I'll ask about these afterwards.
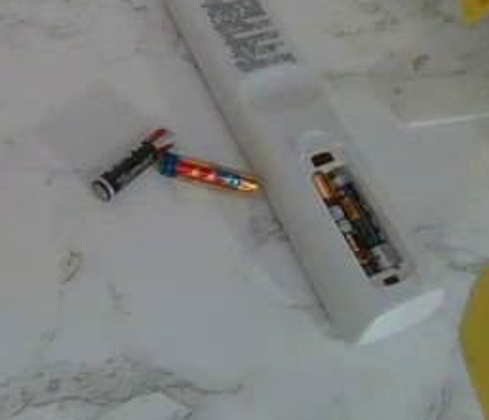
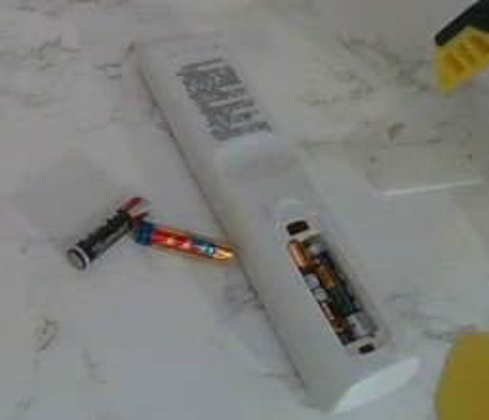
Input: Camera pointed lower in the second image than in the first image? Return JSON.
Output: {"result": "no"}
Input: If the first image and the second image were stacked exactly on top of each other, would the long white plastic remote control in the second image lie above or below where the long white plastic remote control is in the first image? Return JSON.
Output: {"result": "below"}
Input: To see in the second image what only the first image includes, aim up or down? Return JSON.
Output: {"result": "down"}
